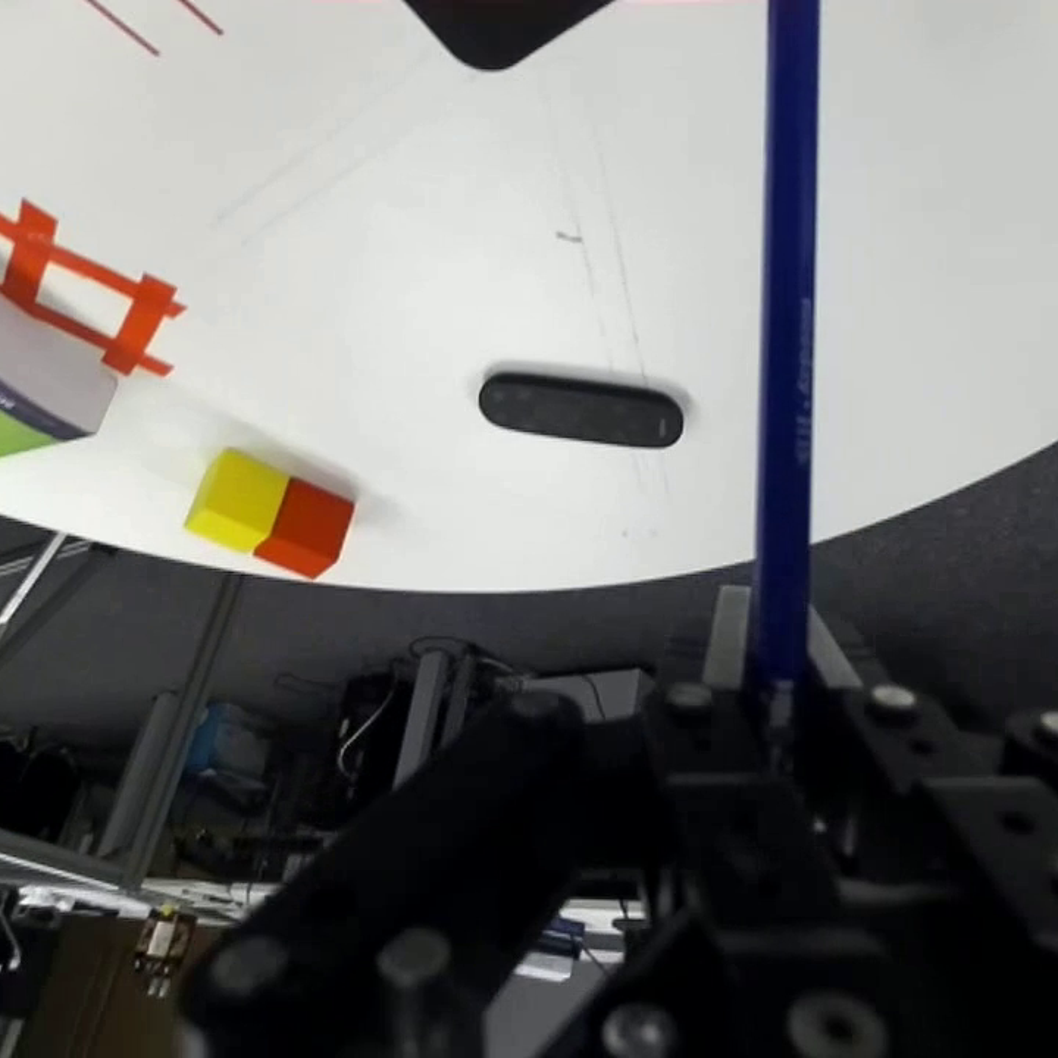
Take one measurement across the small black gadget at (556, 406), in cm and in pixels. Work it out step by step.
True size ≈ 11.8 cm
Endpoints: (478, 397), (683, 421)
Apparent size = √((683 − 478)² + (421 − 397)²) = 206 px
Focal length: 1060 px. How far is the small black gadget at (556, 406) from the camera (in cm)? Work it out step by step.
Depth = focal length × true size / apparent size = 1060 × 11.8 / 206 = 60.7 cm
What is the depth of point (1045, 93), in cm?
39.1
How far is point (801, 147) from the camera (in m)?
0.148
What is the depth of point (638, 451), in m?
0.644
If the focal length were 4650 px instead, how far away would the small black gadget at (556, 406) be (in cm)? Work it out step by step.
Depth = focal length × true size / apparent size = 4650 × 11.8 / 206 = 266.4 cm
